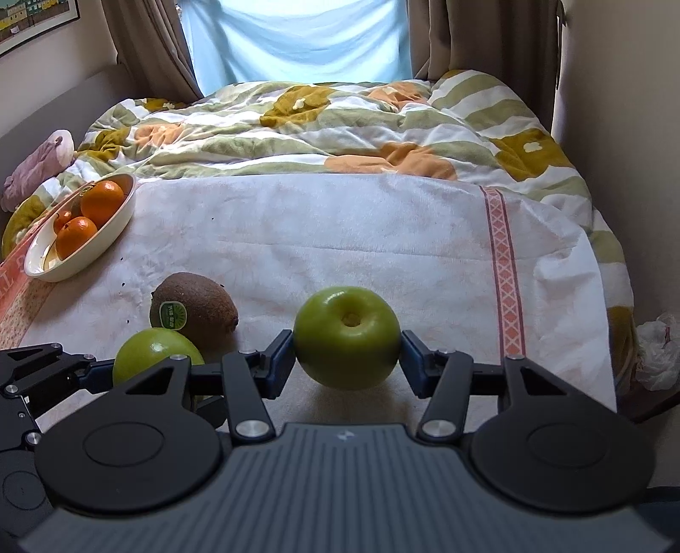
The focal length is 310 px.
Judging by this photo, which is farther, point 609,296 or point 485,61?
point 485,61

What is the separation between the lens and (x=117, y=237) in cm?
30.5

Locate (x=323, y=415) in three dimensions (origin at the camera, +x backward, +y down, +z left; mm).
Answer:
(-161, 85, 11)

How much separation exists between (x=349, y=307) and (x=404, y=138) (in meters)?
0.689

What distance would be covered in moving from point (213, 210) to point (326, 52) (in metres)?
1.339

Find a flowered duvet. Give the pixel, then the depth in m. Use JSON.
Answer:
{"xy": [340, 128], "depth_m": 0.770}

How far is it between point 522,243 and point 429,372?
0.568 feet

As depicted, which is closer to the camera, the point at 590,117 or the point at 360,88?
the point at 590,117

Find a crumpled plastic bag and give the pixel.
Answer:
[659,353]

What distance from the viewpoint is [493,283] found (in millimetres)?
208

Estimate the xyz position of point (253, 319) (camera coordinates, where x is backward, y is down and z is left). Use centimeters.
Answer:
(-21.2, 4.0, 6.2)

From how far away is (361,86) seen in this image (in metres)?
1.110

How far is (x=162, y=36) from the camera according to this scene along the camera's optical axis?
3.594 ft

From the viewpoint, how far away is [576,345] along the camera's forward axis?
138 mm

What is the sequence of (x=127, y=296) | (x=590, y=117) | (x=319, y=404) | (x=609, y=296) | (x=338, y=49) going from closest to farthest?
(x=319, y=404), (x=127, y=296), (x=609, y=296), (x=590, y=117), (x=338, y=49)

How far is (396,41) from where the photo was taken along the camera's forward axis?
3.839 ft

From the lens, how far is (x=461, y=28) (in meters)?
0.822

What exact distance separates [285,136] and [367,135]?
23.3 centimetres

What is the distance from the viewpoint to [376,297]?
0.138m
